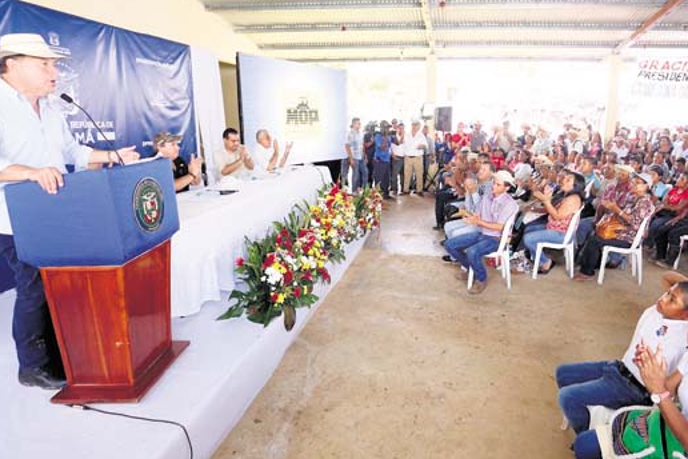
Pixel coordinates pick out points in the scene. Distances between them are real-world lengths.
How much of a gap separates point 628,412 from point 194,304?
7.60ft

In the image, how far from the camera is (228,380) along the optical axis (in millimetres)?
2129

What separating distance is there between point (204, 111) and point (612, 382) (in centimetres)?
621

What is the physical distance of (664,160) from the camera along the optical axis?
7.94 metres

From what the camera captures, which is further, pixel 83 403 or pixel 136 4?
pixel 136 4

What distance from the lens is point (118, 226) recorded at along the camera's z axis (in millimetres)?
1552

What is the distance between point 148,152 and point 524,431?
5.10 m

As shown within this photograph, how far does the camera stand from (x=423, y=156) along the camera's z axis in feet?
30.3

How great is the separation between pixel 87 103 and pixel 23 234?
3314 millimetres

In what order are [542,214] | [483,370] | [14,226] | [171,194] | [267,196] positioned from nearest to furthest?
[14,226] < [171,194] < [483,370] < [267,196] < [542,214]

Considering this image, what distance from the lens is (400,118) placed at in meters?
16.0

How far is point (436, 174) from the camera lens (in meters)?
9.61

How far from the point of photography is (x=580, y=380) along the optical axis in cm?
218

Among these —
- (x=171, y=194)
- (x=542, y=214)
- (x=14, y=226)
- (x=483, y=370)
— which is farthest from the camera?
(x=542, y=214)

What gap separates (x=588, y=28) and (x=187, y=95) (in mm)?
8624

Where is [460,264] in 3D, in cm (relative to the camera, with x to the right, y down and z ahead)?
(125, 38, 456)

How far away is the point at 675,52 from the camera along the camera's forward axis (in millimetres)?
10495

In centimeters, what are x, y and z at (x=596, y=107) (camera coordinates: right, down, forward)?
(782, -378, 1297)

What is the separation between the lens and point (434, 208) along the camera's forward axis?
791 centimetres

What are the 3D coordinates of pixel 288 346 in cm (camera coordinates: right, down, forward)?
(-40, 83, 305)

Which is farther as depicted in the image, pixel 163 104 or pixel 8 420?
pixel 163 104

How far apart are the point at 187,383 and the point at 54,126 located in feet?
4.41

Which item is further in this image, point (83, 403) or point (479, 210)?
point (479, 210)
